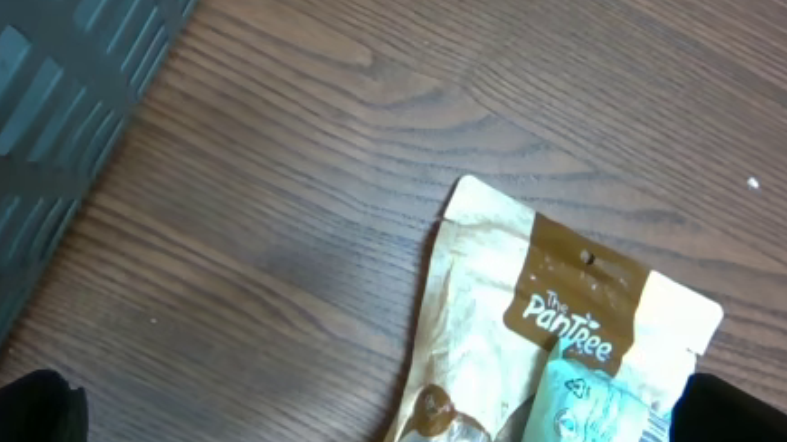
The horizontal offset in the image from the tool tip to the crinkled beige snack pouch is 0.082 meters to the right.
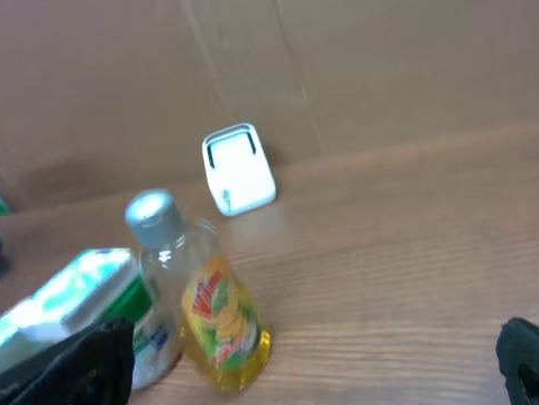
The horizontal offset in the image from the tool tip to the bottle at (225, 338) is 0.075 meters to the left.
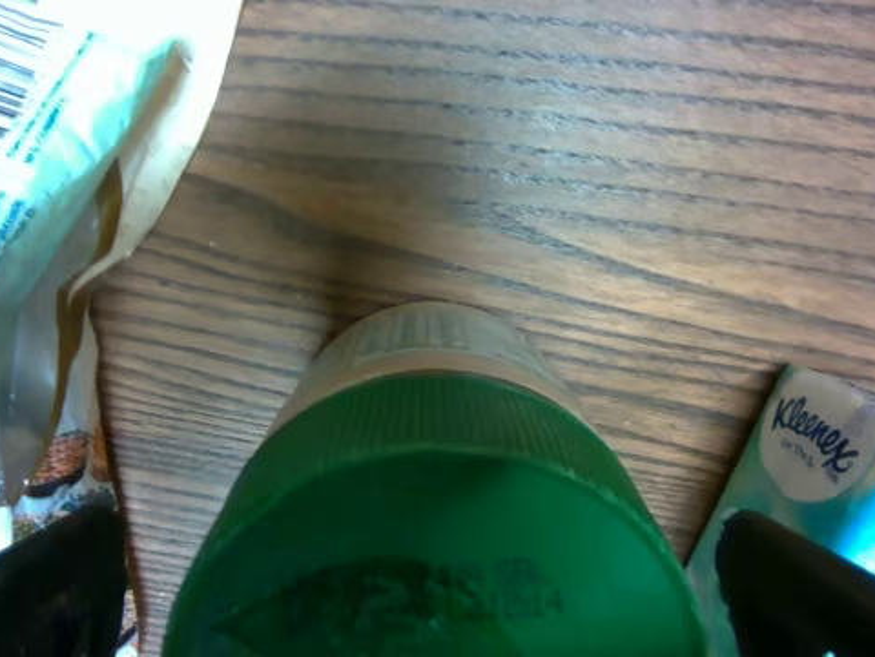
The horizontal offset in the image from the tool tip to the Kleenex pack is 0.081 meters to the right.
